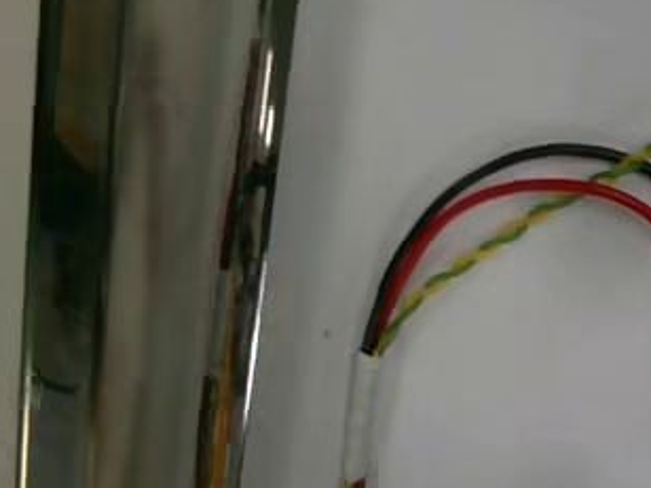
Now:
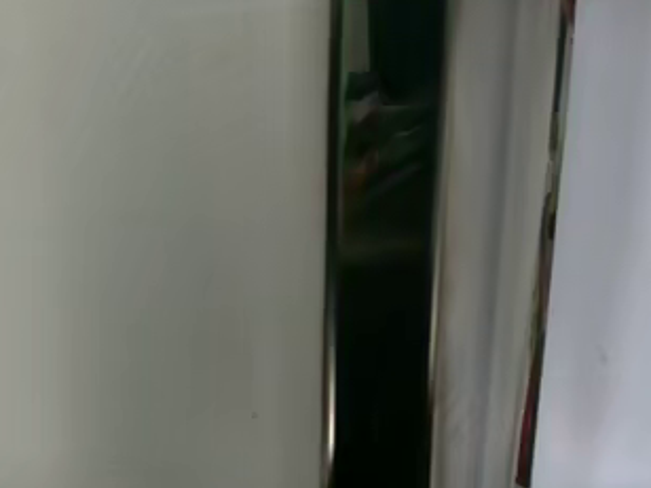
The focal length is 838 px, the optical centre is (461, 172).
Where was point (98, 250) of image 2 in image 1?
out of view
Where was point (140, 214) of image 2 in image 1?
out of view
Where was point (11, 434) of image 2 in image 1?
out of view
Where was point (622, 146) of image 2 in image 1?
out of view
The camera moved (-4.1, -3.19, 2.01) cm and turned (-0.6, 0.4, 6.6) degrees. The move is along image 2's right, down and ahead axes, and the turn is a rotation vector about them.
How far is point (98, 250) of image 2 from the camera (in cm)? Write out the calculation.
Match in image 1: out of view, so can't triangulate
Depth: about 11.2 cm
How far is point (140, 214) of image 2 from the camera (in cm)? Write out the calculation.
Match in image 1: out of view, so can't triangulate
Depth: about 11.0 cm
